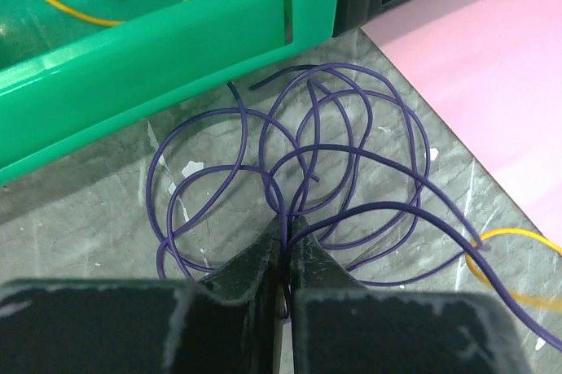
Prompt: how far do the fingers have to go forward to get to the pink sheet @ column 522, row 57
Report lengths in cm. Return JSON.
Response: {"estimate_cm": 8.4}

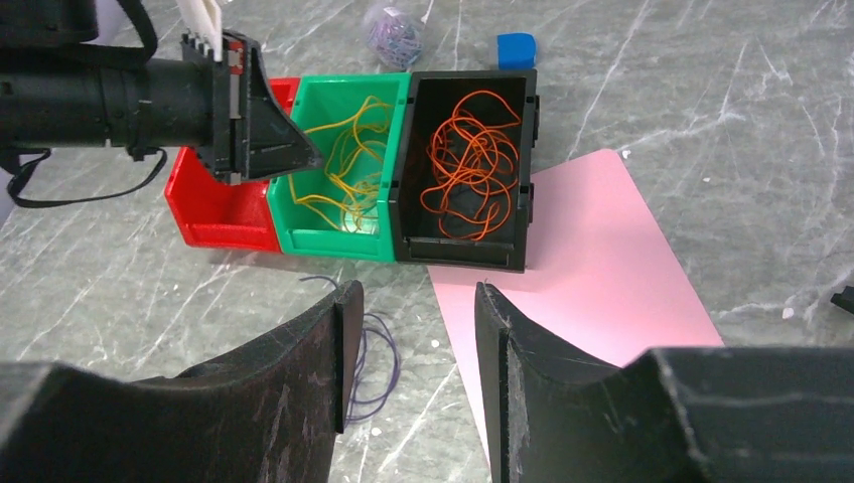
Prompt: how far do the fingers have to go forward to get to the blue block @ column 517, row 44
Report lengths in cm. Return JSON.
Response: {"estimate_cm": 39.7}

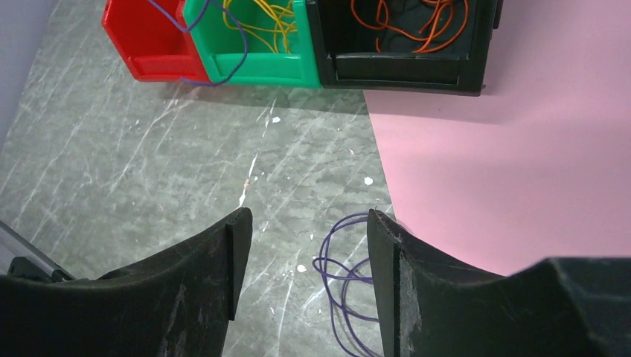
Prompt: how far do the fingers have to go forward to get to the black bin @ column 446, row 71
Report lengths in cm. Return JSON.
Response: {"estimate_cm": 11.3}

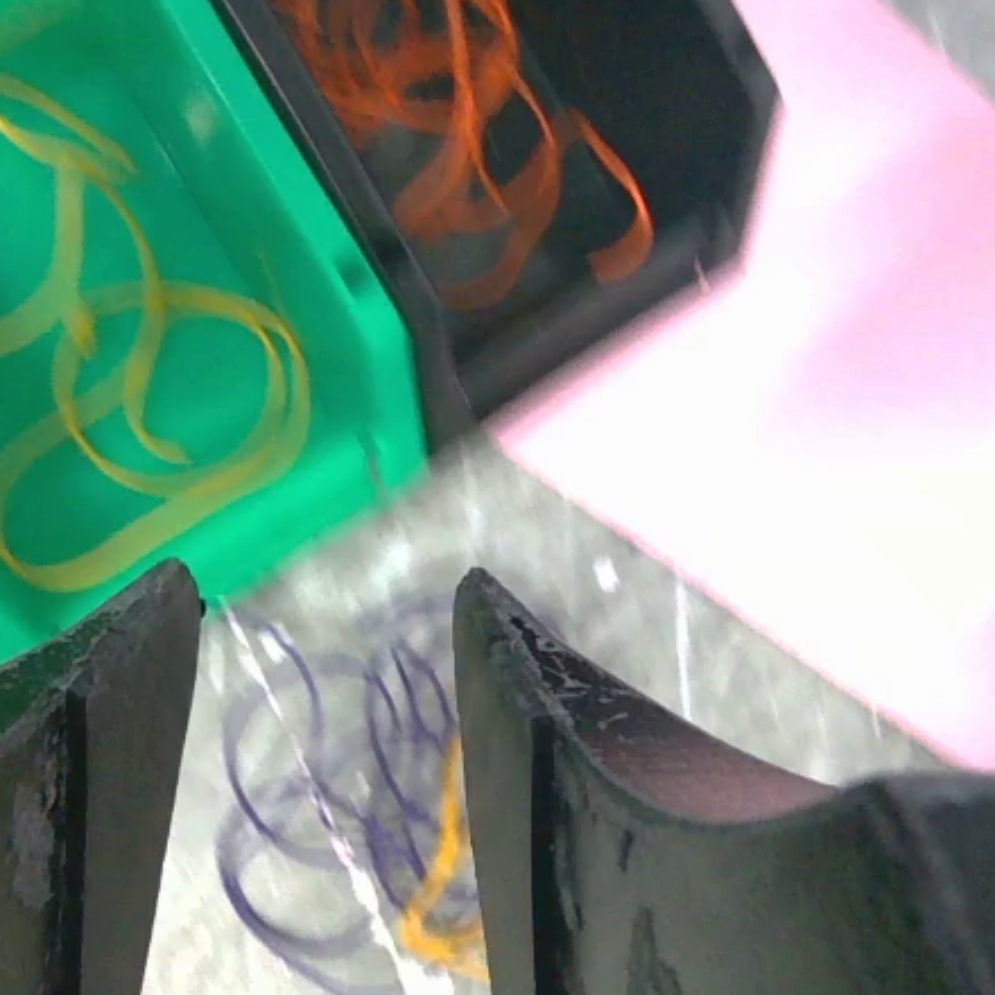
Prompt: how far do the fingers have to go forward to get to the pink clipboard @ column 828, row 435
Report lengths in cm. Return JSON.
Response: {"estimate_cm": 14.8}

